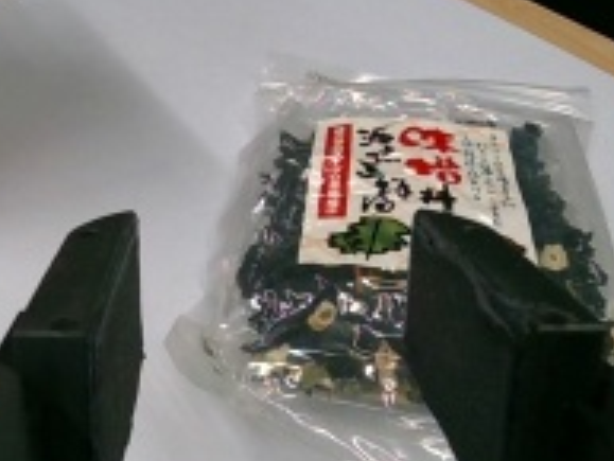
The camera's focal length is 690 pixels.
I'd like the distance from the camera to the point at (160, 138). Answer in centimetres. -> The point at (160, 138) sits 39cm from the camera.
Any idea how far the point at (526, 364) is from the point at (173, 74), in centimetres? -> From the point at (526, 364) to the point at (173, 74) it is 40cm.
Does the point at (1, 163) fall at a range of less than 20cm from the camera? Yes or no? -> no
